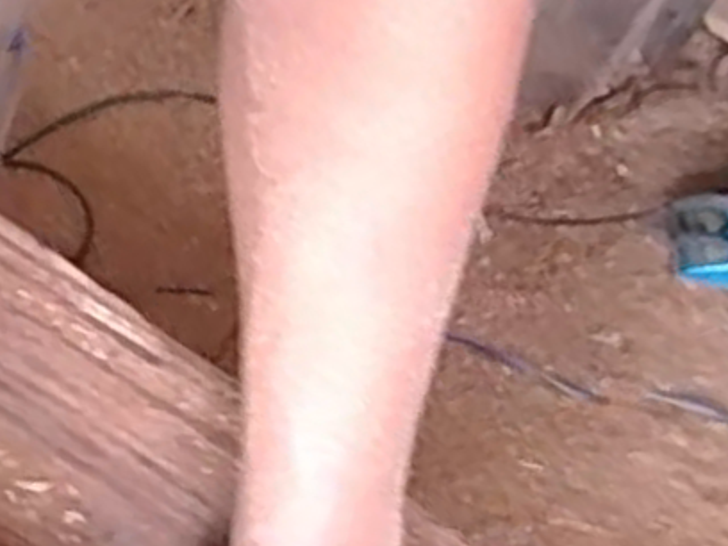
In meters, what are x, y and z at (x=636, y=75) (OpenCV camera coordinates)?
(0.287, -0.216, 1.517)

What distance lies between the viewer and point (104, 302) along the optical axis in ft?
1.68

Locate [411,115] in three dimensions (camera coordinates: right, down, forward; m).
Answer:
(0.010, -0.041, 0.344)

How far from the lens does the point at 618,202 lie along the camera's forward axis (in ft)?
4.61

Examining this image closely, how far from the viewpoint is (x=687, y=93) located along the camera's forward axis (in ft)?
5.01

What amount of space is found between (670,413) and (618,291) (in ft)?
0.43

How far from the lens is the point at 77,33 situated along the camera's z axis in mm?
1413

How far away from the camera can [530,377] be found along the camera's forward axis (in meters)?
1.33

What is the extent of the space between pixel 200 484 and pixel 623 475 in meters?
0.86

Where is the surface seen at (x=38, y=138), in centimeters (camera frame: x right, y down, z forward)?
(-35.1, -14.9, 132.2)

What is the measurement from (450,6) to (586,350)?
105.6cm

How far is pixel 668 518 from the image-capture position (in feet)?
4.19

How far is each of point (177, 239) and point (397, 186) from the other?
3.318ft

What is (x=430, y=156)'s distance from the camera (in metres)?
0.35

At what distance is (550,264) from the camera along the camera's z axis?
4.520 ft

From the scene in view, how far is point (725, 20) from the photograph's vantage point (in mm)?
1563
